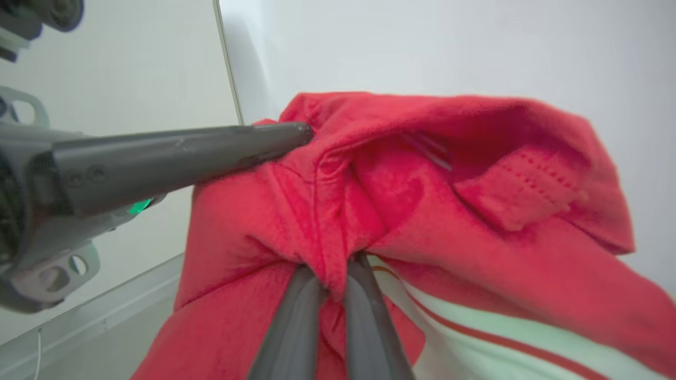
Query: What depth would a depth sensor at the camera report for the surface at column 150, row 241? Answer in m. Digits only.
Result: 0.679
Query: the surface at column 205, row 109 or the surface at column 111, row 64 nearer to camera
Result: surface at column 111, row 64
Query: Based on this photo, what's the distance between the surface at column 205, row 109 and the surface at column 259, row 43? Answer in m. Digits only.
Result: 0.303
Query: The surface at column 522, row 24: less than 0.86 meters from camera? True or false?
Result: True
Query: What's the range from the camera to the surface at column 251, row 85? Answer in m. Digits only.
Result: 0.923
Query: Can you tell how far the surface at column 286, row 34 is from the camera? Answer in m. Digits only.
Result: 0.705
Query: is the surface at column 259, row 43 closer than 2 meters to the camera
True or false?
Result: True
